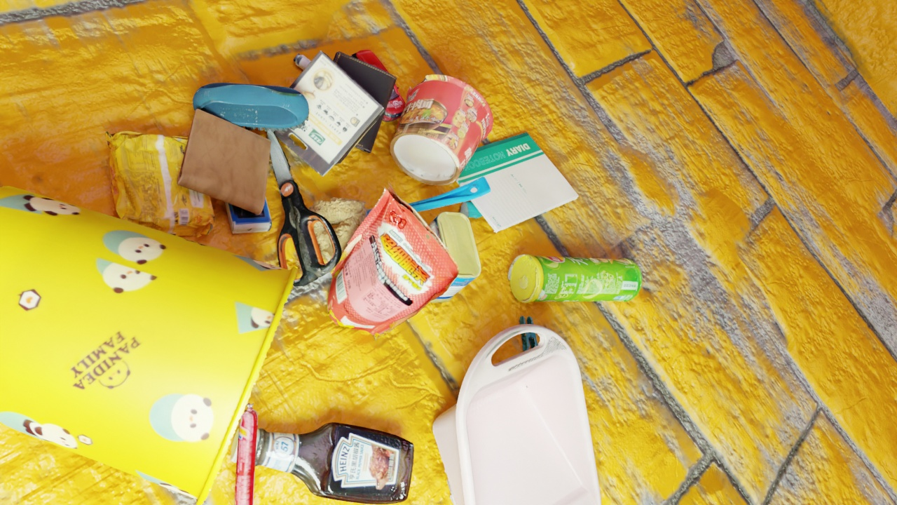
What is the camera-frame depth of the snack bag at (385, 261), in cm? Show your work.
Edges: (419, 214), (341, 326)
Actual size parallel to the image plane ≈ 15.7 cm
Size in pixels = √((419 - 341)² + (326 - 214)²) = 136 px
Focal length ≈ 640 px
Distance from the camera = focal length × actual size / size in pixels = 640 × 15.7 / 136 = 73.9 cm
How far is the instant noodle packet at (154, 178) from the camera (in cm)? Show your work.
Edges: (113, 199), (211, 200)
Actual size parallel to the image plane ≈ 11.2 cm
Size in pixels = √((211 - 113)² + (200 - 199)²) = 98 px
Distance from the camera = focal length × actual size / size in pixels = 640 × 11.2 / 98 = 73.1 cm
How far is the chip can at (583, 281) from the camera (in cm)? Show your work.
Edges: (508, 278), (641, 278)
Actual size parallel to the image plane ≈ 20.6 cm
Size in pixels = 641 - 508 = 133 px
Distance from the camera = focal length × actual size / size in pixels = 640 × 20.6 / 133 = 99.1 cm
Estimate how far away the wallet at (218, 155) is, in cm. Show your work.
Edges: (186, 146), (267, 177)
Actual size parallel to the image plane ≈ 10.5 cm
Size in pixels = √((267 - 186)² + (177 - 146)²) = 87 px
Distance from the camera = focal length × actual size / size in pixels = 640 × 10.5 / 87 = 77.2 cm
